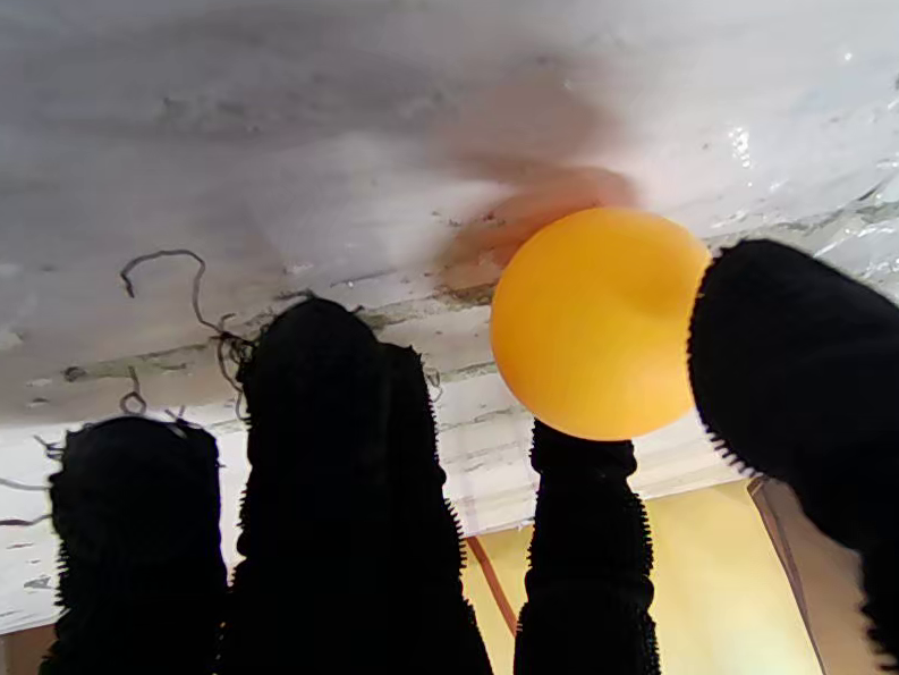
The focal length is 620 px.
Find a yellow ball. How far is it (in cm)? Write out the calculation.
Location: (601, 275)
Opposite edges: (582, 437), (608, 209)
Size in pixels = √((608 - 582)² + (437 - 209)²) = 229 px
True size ≈ 3.7 cm
Depth = focal length · true size / size in pixels = 620 · 3.7 / 229 = 10.0 cm
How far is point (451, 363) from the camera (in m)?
0.159
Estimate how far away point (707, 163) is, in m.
0.108
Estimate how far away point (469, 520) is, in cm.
41.3
